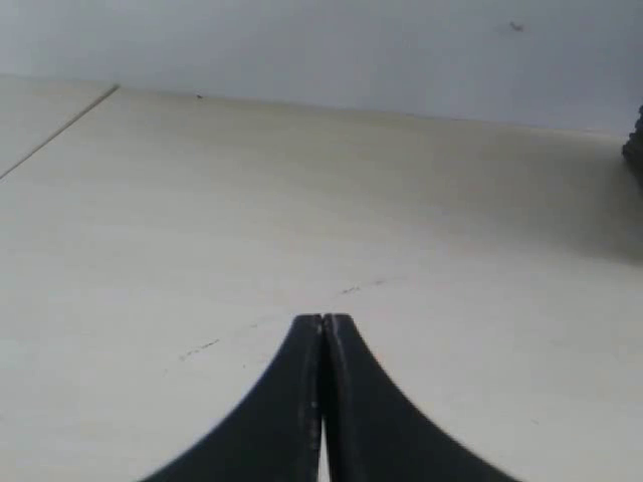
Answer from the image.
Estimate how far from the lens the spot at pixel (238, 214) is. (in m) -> 0.467
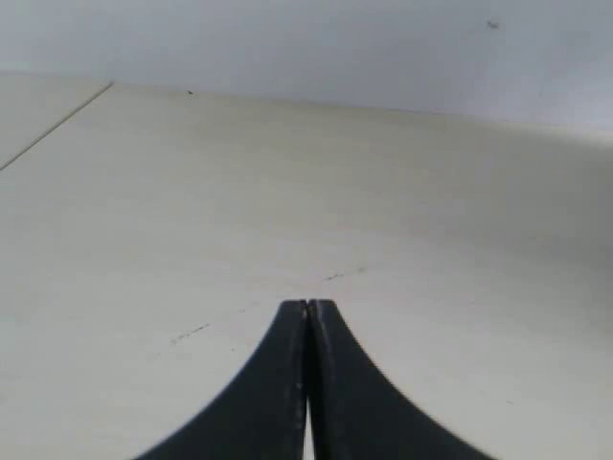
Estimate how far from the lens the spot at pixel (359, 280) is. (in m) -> 0.387
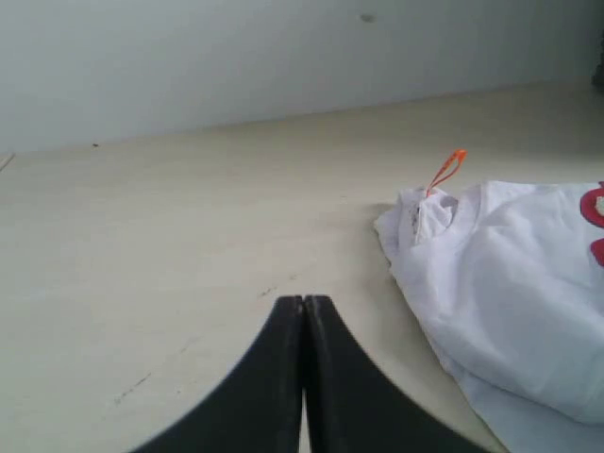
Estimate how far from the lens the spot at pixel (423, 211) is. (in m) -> 0.392
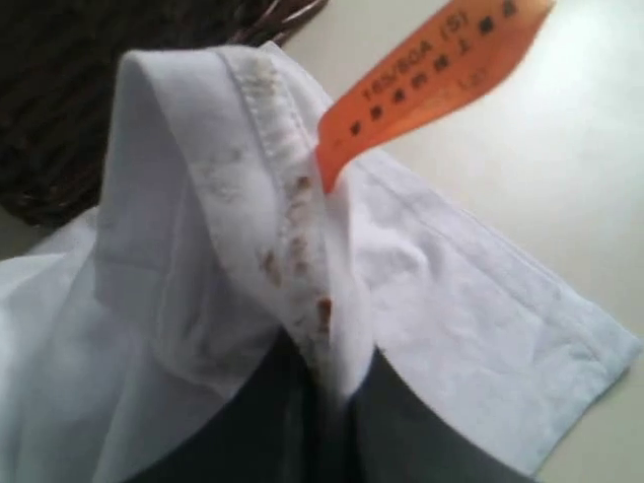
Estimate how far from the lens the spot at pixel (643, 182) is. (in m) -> 0.295
